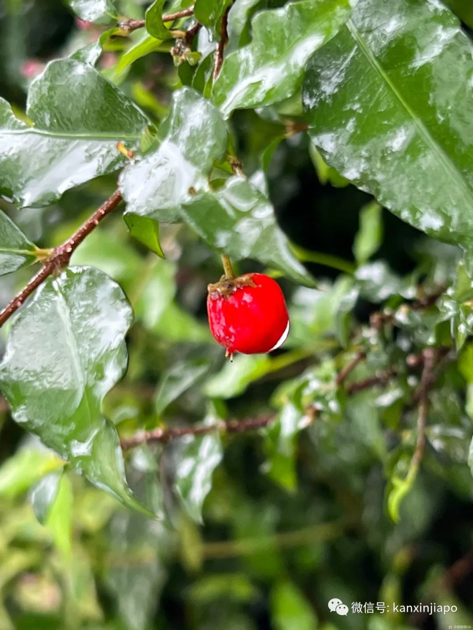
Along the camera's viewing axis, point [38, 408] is 128 millimetres out.
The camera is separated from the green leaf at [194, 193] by 113 millimetres.
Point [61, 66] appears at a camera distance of 130 millimetres.
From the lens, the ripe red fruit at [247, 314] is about 132 millimetres away.
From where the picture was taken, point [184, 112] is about 118 millimetres away.
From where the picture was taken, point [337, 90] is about 128 millimetres away.
